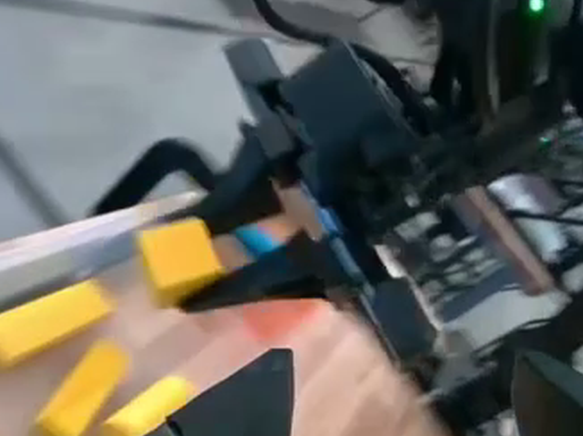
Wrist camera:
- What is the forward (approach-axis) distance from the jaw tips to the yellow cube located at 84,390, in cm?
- 21.7 cm
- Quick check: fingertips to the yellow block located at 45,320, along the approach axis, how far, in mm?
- 239 mm
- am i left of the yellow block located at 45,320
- nope
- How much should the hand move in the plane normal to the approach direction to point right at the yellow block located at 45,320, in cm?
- left 21.3 cm, then down 9.5 cm
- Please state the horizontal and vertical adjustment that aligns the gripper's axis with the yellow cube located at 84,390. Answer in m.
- left 0.183 m, then down 0.133 m
